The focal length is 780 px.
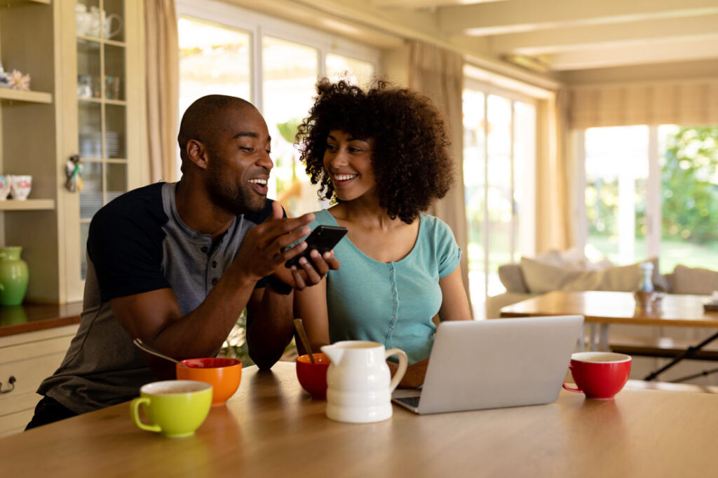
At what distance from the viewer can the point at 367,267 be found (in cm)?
194

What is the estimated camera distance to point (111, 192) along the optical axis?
342 cm

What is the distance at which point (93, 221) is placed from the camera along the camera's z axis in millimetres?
1759

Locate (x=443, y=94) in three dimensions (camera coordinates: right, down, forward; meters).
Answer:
(0.66, -1.13, 6.08)

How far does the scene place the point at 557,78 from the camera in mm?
9062

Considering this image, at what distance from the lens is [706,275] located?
4.98 meters

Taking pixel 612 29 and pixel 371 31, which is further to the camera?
pixel 612 29

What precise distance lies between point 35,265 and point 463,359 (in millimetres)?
2518

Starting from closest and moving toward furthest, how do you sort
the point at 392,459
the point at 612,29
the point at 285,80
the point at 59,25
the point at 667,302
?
the point at 392,459, the point at 59,25, the point at 667,302, the point at 285,80, the point at 612,29

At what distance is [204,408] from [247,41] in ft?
12.6

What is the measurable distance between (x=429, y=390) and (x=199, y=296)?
2.44ft

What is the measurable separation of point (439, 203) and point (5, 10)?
11.4 ft

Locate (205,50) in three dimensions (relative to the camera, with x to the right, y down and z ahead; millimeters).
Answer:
(-857, -1052, 4316)

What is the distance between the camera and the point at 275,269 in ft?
4.87

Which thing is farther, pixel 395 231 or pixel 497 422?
pixel 395 231

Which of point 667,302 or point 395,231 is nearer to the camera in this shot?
point 395,231

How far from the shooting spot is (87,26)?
3.28m

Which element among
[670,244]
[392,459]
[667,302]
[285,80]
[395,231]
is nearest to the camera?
[392,459]

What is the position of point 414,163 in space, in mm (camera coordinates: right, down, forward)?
(154, -208, 2143)

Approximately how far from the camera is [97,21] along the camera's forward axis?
332 centimetres

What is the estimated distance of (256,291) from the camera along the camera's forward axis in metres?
1.85

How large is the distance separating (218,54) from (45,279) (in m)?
1.77

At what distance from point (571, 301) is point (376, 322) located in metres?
2.29
